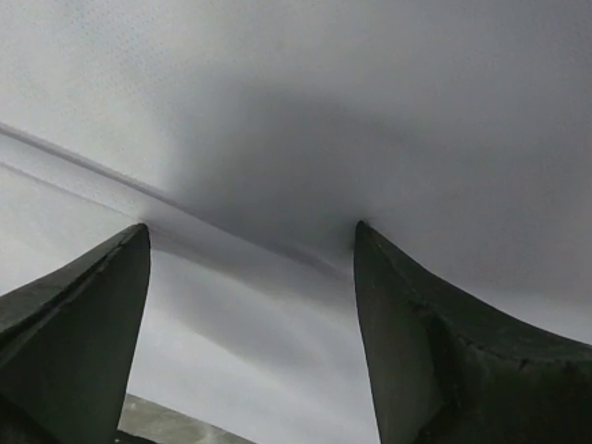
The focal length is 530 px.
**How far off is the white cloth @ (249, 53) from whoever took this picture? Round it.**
about 5 inches

